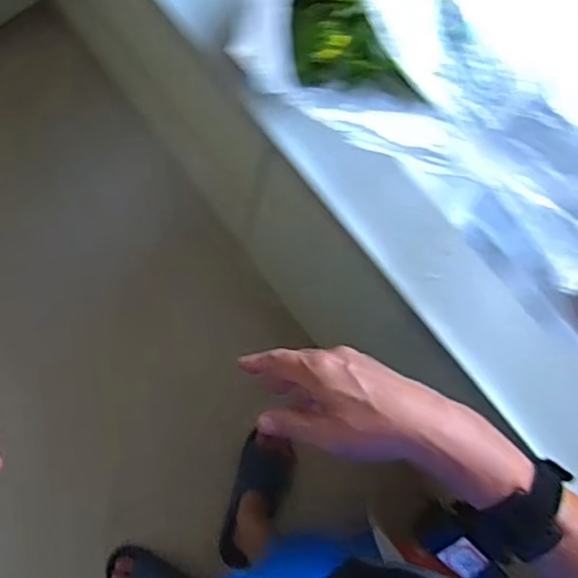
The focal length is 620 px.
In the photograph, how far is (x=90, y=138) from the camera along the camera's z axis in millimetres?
1560

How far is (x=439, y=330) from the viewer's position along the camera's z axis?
1.982ft

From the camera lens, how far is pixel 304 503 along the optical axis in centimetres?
128.4

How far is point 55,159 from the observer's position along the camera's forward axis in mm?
1572

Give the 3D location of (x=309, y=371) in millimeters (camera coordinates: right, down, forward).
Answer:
(11, 57, 480)

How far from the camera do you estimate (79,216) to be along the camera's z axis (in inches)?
63.60

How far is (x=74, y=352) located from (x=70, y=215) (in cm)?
37.2

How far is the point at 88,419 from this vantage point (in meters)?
1.701

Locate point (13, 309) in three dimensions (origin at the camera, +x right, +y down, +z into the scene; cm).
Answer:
(-75.3, 4.4, 162.6)

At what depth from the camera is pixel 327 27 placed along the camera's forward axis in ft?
1.802

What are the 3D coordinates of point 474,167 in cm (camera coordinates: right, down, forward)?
(13.1, -9.2, 45.3)

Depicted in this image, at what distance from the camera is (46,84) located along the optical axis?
1512mm

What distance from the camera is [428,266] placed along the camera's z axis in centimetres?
61.3
